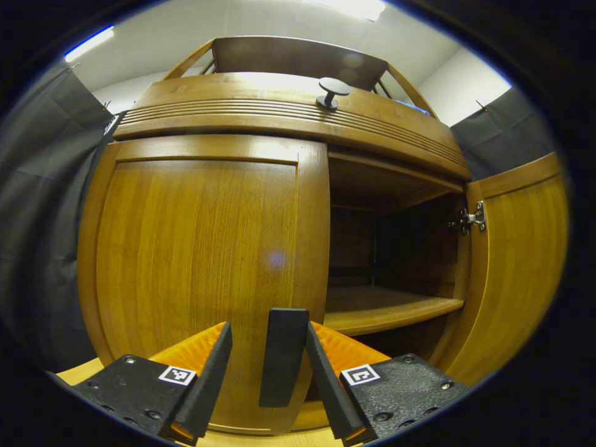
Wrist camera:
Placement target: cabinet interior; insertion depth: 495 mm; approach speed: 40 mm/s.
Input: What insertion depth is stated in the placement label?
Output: 495 mm
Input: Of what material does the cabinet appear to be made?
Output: The cabinet appears to be made of wood.
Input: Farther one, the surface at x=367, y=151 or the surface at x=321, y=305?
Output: The surface at x=367, y=151
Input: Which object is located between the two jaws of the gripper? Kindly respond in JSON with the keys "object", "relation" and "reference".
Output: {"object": "dark vertical handle", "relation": "between", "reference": "gripper jaws"}
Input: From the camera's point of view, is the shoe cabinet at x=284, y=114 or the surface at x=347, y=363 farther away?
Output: The shoe cabinet at x=284, y=114
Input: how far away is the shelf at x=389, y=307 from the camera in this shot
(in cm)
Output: 25.5 centimeters
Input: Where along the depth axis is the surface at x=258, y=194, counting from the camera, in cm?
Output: 18.8 centimeters
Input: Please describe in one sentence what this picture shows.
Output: A wide-angle view shows a two-jawed gripper in front of a brown cabinet whose right door stands open, with dark curtains to either side.
